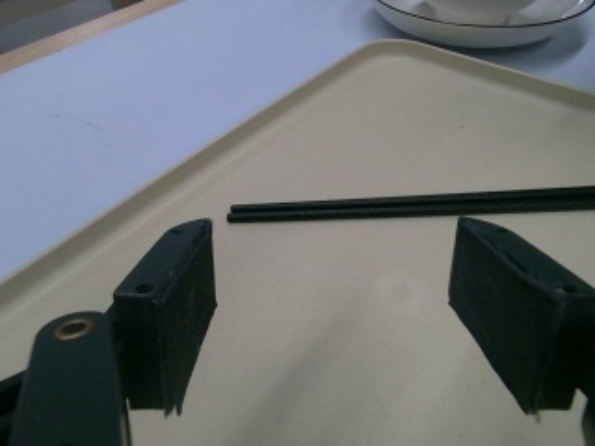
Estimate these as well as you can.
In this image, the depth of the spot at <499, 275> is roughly 8.3 cm.
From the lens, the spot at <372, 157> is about 23.4 cm away.
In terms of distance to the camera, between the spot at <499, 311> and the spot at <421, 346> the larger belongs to the spot at <421, 346>.
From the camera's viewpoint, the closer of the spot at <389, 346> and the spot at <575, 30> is the spot at <389, 346>.
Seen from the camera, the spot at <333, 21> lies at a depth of 36.4 cm.
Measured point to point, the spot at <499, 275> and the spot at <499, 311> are 0.7 cm apart.
